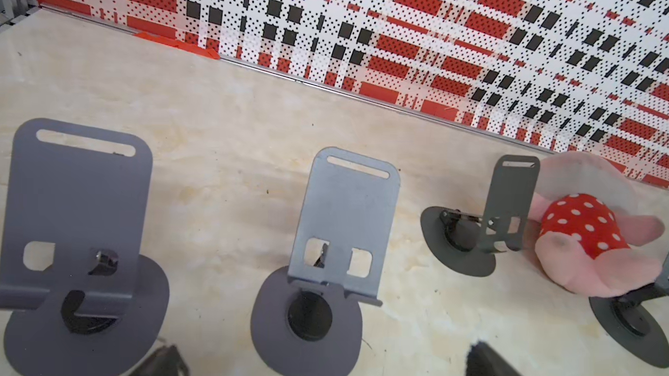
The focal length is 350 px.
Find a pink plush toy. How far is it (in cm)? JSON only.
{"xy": [586, 204], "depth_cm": 36.8}
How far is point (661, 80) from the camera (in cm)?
57.1
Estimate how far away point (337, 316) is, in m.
0.265
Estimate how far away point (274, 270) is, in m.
0.277
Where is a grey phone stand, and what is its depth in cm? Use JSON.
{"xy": [89, 306], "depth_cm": 17.3}
